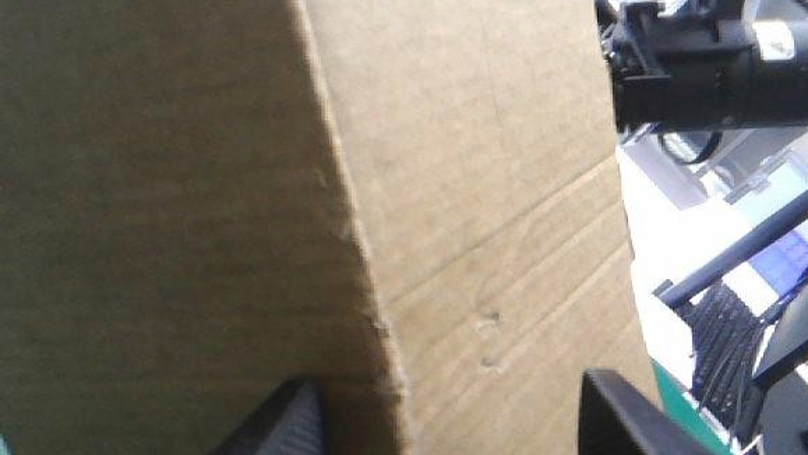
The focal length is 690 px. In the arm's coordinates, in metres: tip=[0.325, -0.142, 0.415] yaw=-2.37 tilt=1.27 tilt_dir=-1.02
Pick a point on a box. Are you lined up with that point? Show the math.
Box: at (317, 159)
Spot straight below the gripper: (437, 435)
Gap right in the picture ~ -0.040 m
Gap up in the picture ~ 0.018 m
Picture right, in the arm's axes = (cos(yaw), sin(yaw)) = (cos(-2.37), sin(-2.37)) = (-0.717, -0.697)
Picture up, in the arm's axes = (-sin(yaw), cos(yaw)) = (0.697, -0.717)
Move = gap right * picture right + gap up * picture up = -0.040 * (-0.717, -0.697) + 0.018 * (0.697, -0.717) = (0.041, 0.015) m
New position = tip + move = (0.325, -0.142) + (0.041, 0.015) = (0.366, -0.127) m
Distance to move = sqrt(0.041**2 + 0.015**2) = 0.044 m
Lined up (within 0.02 m)? 0.044 >= 0.02, so no
